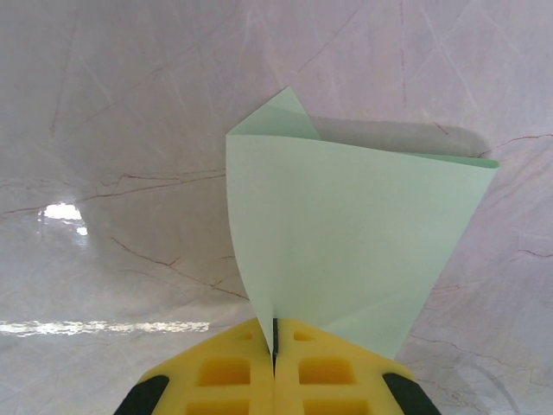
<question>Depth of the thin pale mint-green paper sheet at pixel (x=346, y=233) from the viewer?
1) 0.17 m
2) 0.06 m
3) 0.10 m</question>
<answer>3) 0.10 m</answer>
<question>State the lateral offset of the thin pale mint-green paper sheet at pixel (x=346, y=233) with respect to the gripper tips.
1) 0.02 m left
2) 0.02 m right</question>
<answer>2) 0.02 m right</answer>
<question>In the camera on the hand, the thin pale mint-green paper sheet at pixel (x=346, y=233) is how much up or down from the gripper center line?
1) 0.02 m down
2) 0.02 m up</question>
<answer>2) 0.02 m up</answer>
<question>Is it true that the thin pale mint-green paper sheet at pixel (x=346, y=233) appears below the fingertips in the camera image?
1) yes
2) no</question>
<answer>2) no</answer>
